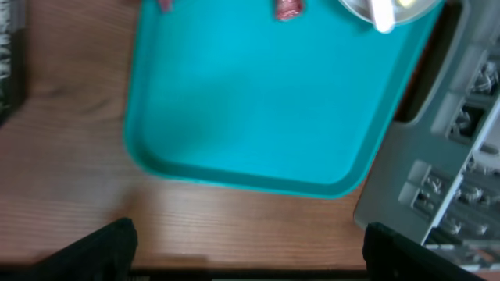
Based on the image, should the gripper go left or right to retreat from the red packet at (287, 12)?
Left
To be placed on the teal tray at (264, 97), does the red packet have to go down or up in the frame?
Down
To line up with the teal tray at (264, 97), should the gripper slide right or left?
Right
